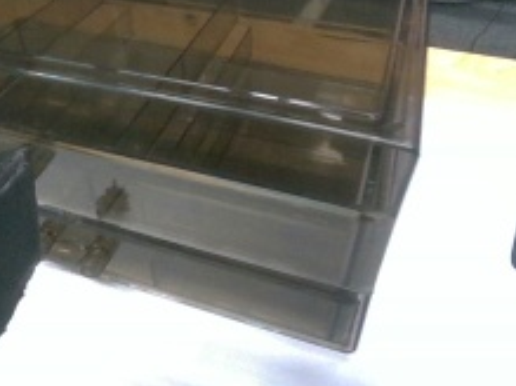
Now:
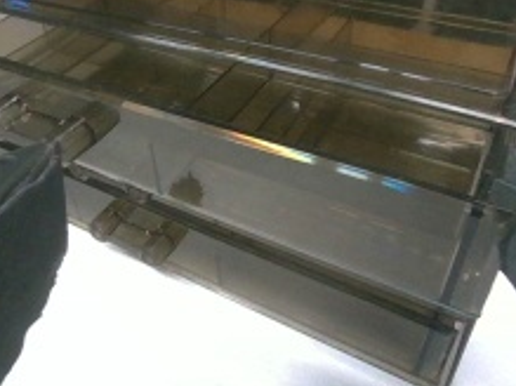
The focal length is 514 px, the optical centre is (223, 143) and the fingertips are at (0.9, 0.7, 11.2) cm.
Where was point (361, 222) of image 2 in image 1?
[270, 228]
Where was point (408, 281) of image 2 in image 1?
[315, 270]
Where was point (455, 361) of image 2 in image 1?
[360, 324]
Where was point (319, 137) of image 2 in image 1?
[225, 147]
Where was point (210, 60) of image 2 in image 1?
[124, 96]
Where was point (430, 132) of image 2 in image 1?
[319, 143]
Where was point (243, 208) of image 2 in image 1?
[169, 221]
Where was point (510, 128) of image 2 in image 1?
[383, 145]
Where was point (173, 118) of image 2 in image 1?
[102, 154]
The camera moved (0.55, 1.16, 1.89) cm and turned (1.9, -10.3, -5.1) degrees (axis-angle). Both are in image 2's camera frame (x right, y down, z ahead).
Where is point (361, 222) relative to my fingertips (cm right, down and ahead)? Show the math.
In image 1: (270, 228)
Lens distortion: small
Corrected for the turn = (270, 228) rotated by (-1.9, 10.3, 5.1) degrees = (357, 257)
Shift in y = 257 - 222 = 35 px
Pixels from centre = 257 - 143 = 114 px
Depth = (focal length * move down - pixels from centre * move ahead) / shift = (514 * 1.16 - 114 * 1.89) / 35 = (596.24 - 215.46) / 35 = 380.78 / 35 = 10.9 cm
Right of the camera = (x - centre x) * depth / focal length = (361 - 223) * 10.9 / 514 = 2.9 cm
Down from the camera = (y - centre y) * depth / focal length = (222 - 143) * 10.9 / 514 = 1.7 cm
From the fingertips = (right, down, depth) - fingertips = (2.9, 1.7, 10.9) - (0.9, 0.7, 11.2) = (2.0, 1.0, -0.3) cm
Between the fingers? maybe
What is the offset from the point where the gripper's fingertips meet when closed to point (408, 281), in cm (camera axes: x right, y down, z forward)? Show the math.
In image 1: (315, 270)
Lens distortion: small
Corrected for the turn = (315, 270) rotated by (-1.9, 10.3, 5.1) degrees = (402, 307)
Shift in y = 307 - 281 = 26 px
Pixels from centre = 307 - 143 = 164 px
Depth = (focal length * move down - pixels from centre * move ahead) / shift = (514 * 1.16 - 164 * 1.89) / 26 = (596.24 - 309.96) / 26 = 286.28 / 26 = 11.0 cm
Right of the camera = (x - centre x) * depth / focal length = (408 - 223) * 11.0 / 514 = 4.0 cm
Down from the camera = (y - centre y) * depth / focal length = (281 - 143) * 11.0 / 514 = 3.0 cm
From the fingertips = (right, down, depth) - fingertips = (4.0, 3.0, 11.0) - (0.9, 0.7, 11.2) = (3.1, 2.3, -0.2) cm
Between the fingers? no
